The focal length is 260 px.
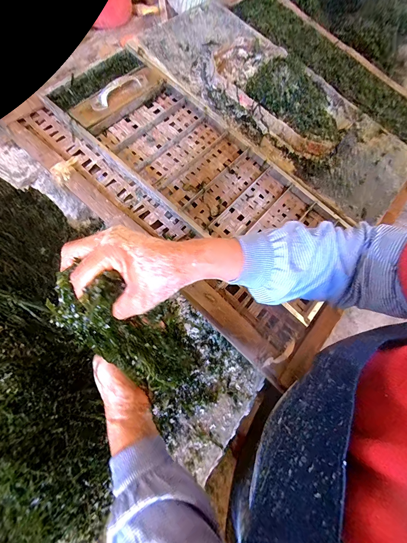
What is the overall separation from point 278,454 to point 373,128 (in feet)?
2.731

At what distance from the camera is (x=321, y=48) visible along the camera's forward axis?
803 mm

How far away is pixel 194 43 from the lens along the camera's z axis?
26.35 inches

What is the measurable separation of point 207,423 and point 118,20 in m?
1.106

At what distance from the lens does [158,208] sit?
51.6 centimetres

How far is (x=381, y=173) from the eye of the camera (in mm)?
635

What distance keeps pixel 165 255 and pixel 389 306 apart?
230mm

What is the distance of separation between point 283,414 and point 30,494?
35.9cm

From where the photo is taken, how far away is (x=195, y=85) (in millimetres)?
616

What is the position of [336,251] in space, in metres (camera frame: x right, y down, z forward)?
(0.137, -0.021, 0.265)

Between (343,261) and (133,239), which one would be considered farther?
(343,261)

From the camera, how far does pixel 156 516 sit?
9.18 inches

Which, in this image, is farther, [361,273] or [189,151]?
[189,151]

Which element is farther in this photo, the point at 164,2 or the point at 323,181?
the point at 164,2

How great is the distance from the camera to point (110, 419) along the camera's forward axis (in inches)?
11.81

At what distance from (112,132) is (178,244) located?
1.522ft

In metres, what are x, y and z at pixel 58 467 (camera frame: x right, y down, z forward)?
(-0.208, 0.280, 0.369)

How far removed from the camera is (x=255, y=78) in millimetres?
636

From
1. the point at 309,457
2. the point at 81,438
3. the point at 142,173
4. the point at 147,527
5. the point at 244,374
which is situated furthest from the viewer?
the point at 142,173

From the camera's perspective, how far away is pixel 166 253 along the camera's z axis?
0.746 ft

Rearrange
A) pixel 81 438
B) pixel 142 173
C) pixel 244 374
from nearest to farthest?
pixel 81 438 < pixel 244 374 < pixel 142 173

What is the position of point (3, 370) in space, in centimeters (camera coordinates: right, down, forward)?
(-33.8, 16.8, 43.6)

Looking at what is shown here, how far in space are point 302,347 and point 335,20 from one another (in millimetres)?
1874
